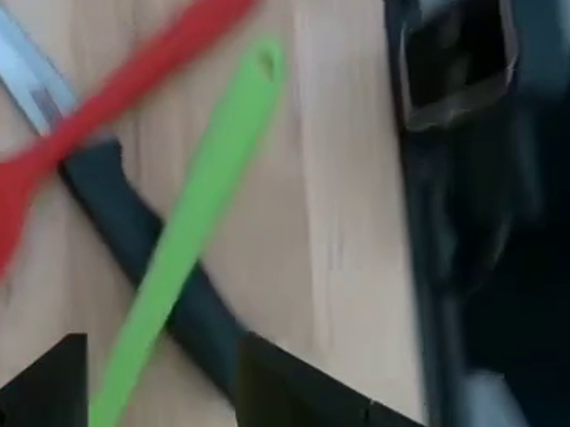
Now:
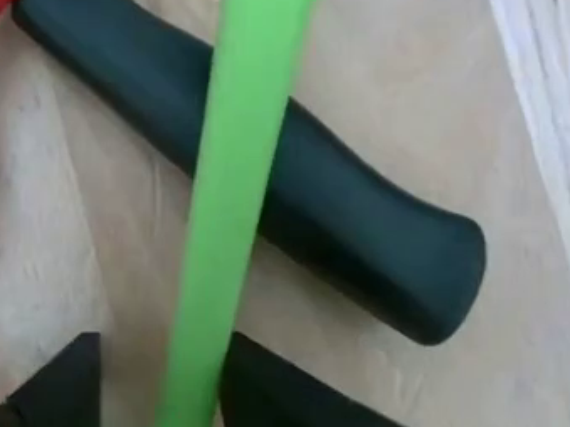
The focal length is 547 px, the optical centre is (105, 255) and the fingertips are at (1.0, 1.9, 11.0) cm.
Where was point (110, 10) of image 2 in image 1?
[109, 188]
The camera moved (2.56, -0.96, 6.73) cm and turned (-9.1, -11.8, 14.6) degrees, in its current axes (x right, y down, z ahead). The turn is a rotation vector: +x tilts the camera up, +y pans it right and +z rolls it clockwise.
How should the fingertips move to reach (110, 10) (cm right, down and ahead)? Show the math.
Same point in image 1: (109, 188)
Lens distortion: small
With the camera's turn undone = (109, 188) rotated by (9.1, 11.8, -14.6) degrees = (195, 82)
Disparity in x = 195 − 110 = 85 px
Pixels from centre = 195 − 105 = 90 px
Depth = (focal length × move right − pixels from centre × move ahead) / disparity = (547 × 2.56 − 90 × 6.73) / 85 = (1400.32 − 605.7) / 85 = 794.62 / 85 = 9.3 cm
Right of the camera = (x − centre x) × depth / focal length = (110 − 105) × 9.3 / 547 = 0.1 cm
Down from the camera = (y − centre y) × depth / focal length = (10 − 255) × 9.3 / 547 = -4.2 cm
Offset = (right, down, depth) − fingertips = (0.1, -4.2, 9.3) − (1.0, 1.9, 11.0) = (-0.9, -6.1, -1.7) cm
If I closed now, would that point be between the fingertips? no
